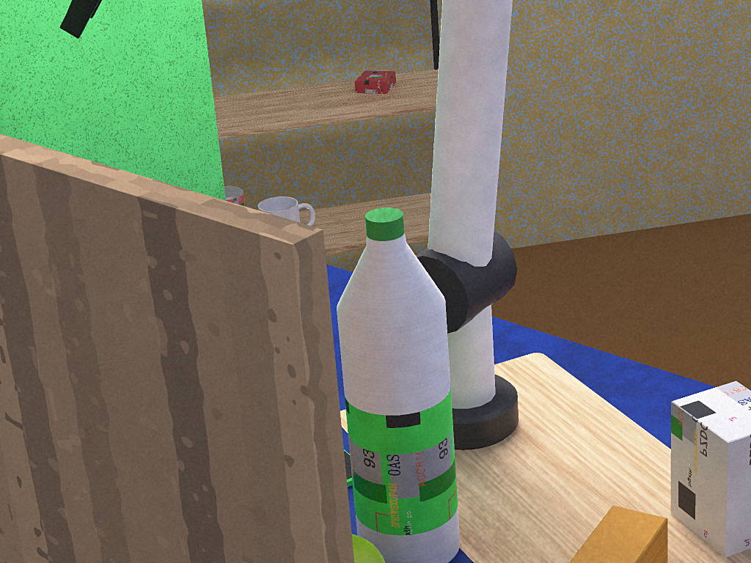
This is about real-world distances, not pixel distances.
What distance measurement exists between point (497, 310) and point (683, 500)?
2294mm

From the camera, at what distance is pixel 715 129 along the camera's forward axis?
3.956m

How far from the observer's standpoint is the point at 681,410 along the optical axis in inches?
53.26

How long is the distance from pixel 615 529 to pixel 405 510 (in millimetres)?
172

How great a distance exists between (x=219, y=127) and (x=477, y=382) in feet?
5.834

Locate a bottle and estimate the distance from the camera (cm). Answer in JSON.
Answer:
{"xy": [398, 399], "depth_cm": 128.6}

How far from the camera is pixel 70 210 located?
0.833m

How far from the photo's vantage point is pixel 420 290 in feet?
4.166

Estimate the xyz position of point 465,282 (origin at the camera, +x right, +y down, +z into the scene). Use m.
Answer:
(0.081, 0.001, 1.455)

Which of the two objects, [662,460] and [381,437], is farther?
[662,460]

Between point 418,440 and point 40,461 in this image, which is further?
point 418,440

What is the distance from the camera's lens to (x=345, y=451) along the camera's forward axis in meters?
1.531

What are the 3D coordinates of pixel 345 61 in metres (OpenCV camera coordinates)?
(-0.068, -0.507, 3.706)

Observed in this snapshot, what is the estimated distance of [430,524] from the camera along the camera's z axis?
134.1 centimetres

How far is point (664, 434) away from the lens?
1.534 metres

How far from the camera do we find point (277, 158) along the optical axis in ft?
12.371

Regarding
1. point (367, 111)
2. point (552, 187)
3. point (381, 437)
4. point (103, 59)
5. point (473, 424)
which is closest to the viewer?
point (381, 437)

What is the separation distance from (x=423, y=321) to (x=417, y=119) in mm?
2565
